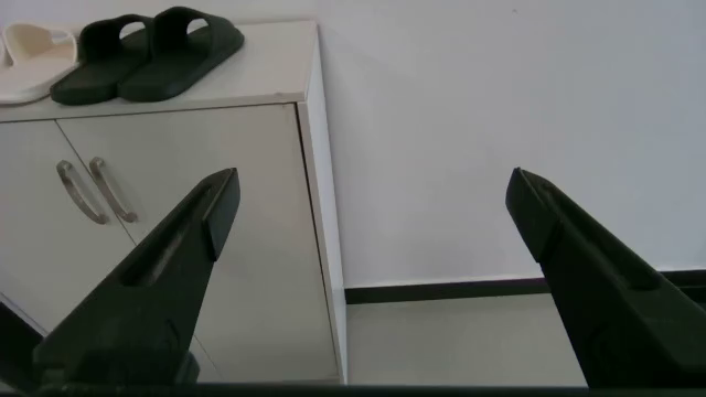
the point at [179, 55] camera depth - 0.38 metres
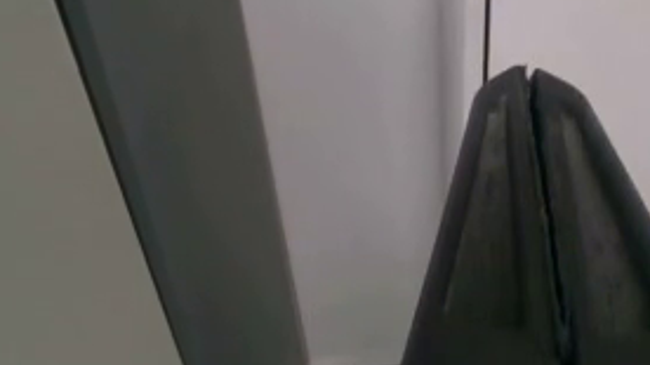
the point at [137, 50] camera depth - 0.35 metres
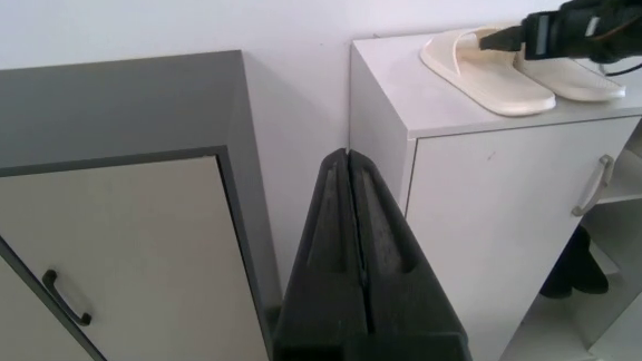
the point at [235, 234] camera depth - 0.35 metres
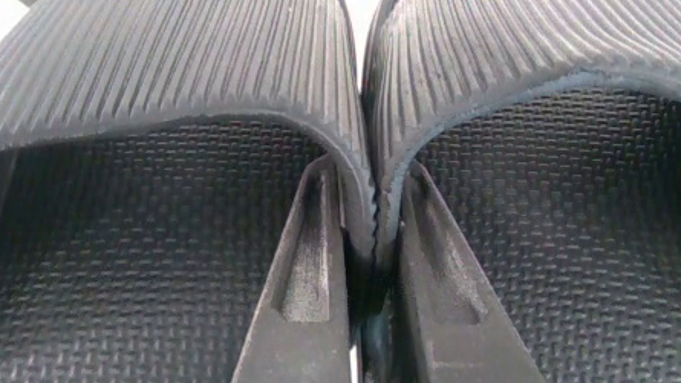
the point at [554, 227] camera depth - 0.12 metres
